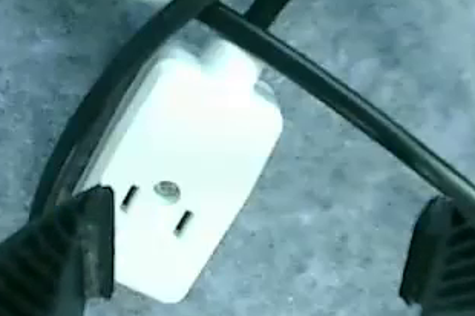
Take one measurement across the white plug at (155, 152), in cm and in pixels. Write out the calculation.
True size ≈ 3.1 cm
Edges: (108, 127), (243, 200)
Size in pixels = √((243 - 108)² + (200 - 127)²) = 153 px
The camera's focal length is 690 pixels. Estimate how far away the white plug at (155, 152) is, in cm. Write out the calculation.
Distance from the camera = focal length × true size / size in pixels = 690 × 3.1 / 153 = 14.0 cm
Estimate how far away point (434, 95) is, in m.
0.158
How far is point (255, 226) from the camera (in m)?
0.163
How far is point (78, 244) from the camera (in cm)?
11.0
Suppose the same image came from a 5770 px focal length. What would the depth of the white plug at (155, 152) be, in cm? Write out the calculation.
Distance from the camera = focal length × true size / size in pixels = 5770 × 3.1 / 153 = 116.9 cm
